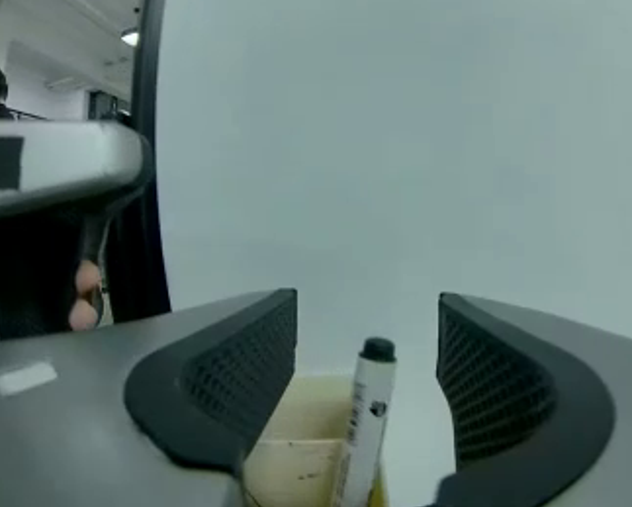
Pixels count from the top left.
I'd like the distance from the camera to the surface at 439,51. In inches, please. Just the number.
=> 5.2
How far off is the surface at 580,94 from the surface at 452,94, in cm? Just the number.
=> 9.6
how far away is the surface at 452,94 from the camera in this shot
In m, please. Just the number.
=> 0.138
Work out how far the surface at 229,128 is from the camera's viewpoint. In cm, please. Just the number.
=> 15.6
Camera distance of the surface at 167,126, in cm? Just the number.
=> 15.9
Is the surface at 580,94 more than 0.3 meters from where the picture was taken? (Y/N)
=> N.
